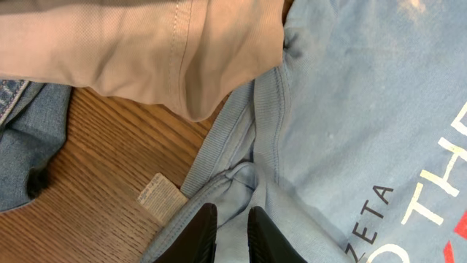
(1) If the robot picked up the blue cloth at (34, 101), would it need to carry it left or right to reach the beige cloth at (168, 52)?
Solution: right
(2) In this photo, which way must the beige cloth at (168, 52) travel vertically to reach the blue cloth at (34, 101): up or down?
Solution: down
